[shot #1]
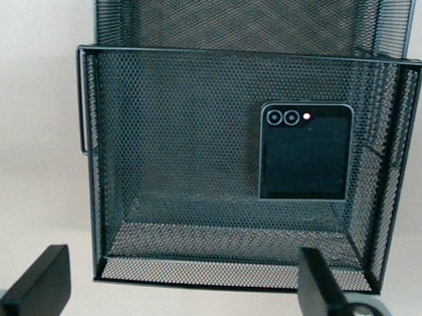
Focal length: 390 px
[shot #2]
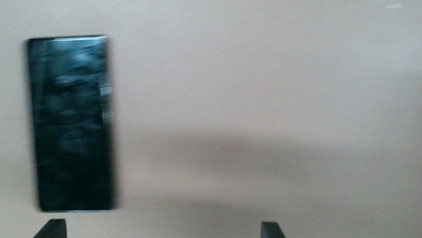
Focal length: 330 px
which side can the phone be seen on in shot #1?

right

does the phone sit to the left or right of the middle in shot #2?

left

